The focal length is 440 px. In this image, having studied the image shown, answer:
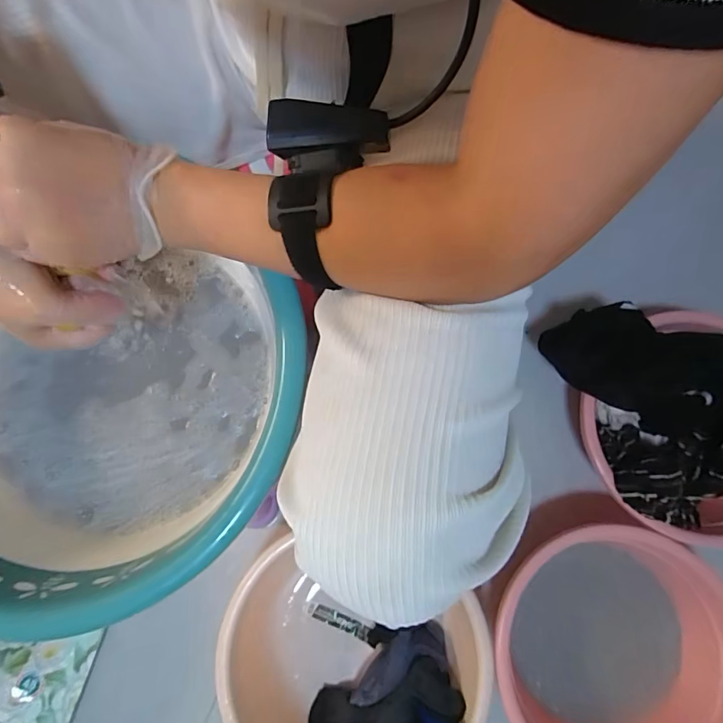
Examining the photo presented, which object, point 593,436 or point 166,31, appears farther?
point 593,436

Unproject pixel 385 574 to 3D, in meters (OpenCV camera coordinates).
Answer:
(0.012, 0.104, 0.217)

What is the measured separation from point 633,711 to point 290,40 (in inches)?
31.99

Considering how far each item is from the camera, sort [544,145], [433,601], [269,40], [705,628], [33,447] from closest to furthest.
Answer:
1. [544,145]
2. [433,601]
3. [269,40]
4. [33,447]
5. [705,628]

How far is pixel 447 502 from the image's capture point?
0.704 ft

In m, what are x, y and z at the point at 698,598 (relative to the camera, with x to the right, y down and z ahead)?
(0.432, 0.303, 0.571)

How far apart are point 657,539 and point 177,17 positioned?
31.75 inches

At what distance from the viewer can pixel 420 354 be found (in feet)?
0.74

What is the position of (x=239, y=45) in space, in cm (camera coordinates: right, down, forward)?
(-10.4, -27.0, 36.7)

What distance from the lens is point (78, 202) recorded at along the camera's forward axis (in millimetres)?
237

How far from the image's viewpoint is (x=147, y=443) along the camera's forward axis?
40.8 centimetres

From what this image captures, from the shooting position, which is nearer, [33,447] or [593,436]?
[33,447]

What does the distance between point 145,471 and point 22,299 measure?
19.7 centimetres

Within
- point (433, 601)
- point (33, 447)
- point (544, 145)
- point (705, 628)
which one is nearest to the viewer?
point (544, 145)

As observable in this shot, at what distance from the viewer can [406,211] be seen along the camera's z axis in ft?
0.69

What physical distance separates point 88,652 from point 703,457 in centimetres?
88.1

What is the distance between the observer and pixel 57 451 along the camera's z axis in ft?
1.34

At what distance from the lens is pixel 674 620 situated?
0.58 meters

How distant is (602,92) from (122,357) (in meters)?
0.43

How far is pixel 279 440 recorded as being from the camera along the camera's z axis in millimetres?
320

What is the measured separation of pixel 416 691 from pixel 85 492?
45.4 centimetres

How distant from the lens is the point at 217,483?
1.306 feet

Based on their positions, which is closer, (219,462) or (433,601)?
(433,601)
